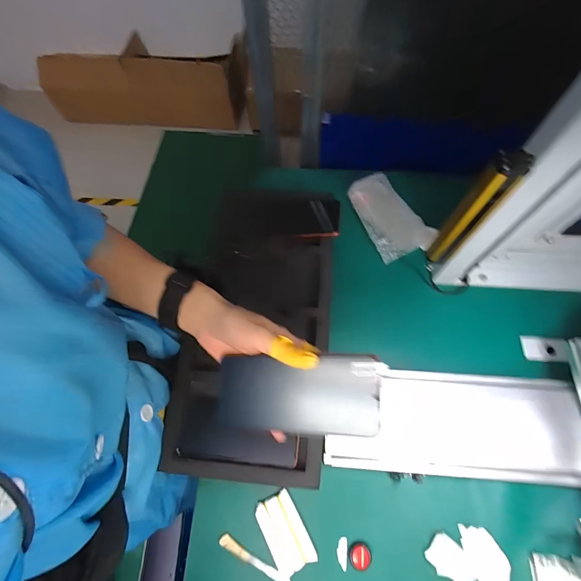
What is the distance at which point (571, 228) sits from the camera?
18.60 inches

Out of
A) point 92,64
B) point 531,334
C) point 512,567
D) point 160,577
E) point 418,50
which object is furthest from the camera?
point 92,64

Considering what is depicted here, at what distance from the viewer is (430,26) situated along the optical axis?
1018 millimetres

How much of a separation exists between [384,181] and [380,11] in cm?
84.2

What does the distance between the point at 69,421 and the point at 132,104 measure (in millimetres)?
1751

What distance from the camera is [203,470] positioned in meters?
0.415

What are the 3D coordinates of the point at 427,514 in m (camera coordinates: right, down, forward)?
(0.197, 0.322, 0.452)

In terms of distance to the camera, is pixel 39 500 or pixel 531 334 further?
pixel 531 334

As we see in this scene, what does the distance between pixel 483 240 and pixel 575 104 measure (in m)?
0.220

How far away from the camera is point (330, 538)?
1.482 ft

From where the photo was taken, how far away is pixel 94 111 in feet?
5.143

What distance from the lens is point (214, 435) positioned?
44.3cm

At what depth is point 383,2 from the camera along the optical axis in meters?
1.014

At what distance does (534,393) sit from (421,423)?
6.54 inches

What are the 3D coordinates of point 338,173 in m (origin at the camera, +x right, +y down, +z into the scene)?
(0.107, -0.259, 0.695)

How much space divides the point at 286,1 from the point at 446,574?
919 mm

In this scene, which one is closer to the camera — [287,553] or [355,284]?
[287,553]

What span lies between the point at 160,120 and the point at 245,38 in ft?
2.262

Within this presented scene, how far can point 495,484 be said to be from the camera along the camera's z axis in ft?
1.505

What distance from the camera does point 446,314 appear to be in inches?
23.01

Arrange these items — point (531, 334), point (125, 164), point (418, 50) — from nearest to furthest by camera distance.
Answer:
point (531, 334)
point (418, 50)
point (125, 164)

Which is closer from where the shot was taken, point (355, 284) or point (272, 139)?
point (355, 284)

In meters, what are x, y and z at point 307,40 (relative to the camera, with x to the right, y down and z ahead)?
(0.035, -0.509, 0.640)
